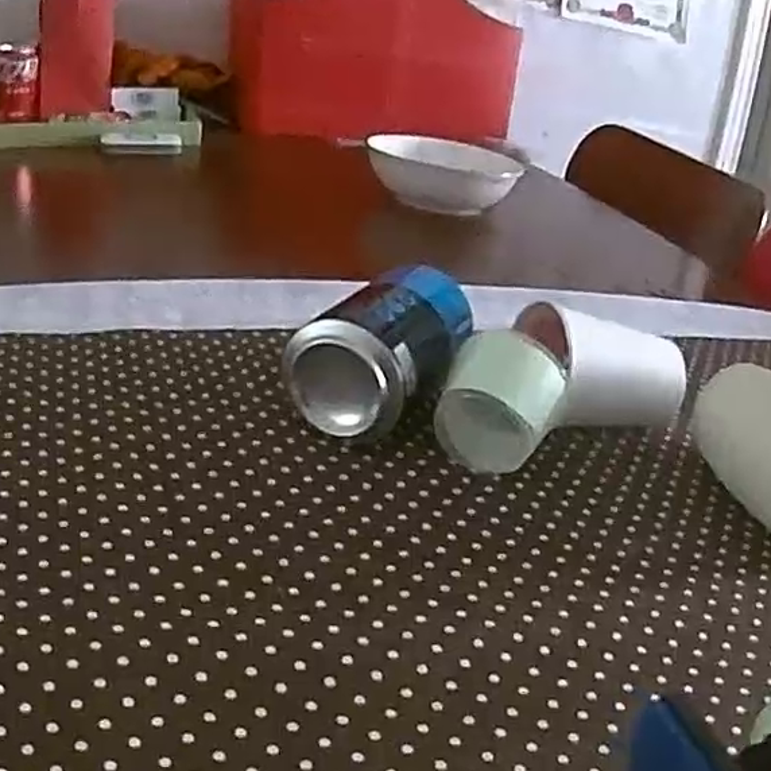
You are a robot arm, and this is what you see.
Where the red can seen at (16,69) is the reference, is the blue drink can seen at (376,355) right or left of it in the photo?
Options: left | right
right
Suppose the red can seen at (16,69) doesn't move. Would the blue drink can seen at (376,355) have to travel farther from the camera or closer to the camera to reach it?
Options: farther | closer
farther
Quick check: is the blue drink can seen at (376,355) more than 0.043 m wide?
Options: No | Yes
Yes
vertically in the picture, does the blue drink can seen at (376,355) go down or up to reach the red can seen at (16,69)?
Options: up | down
up
